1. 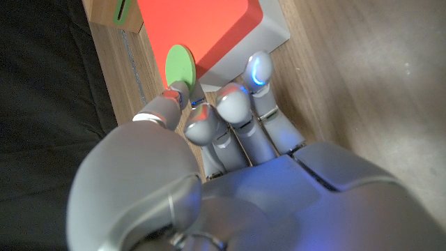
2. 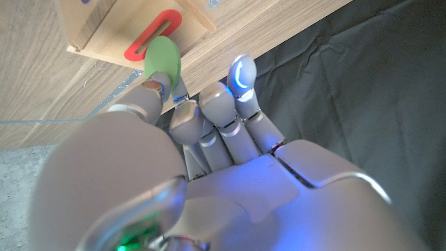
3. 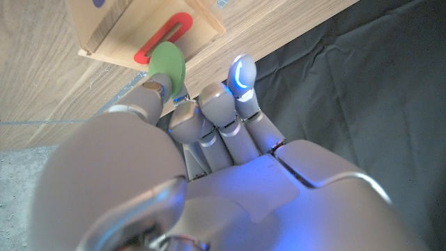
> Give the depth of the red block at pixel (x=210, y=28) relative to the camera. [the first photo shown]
About 11.3 cm from the camera.
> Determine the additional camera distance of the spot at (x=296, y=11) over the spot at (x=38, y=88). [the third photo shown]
Looks like 5.0 cm.
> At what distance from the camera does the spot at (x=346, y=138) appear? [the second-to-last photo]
Looks like 39.8 cm.
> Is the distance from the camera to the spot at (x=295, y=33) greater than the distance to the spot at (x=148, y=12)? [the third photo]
yes
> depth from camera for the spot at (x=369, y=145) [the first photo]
13.1 cm or so.
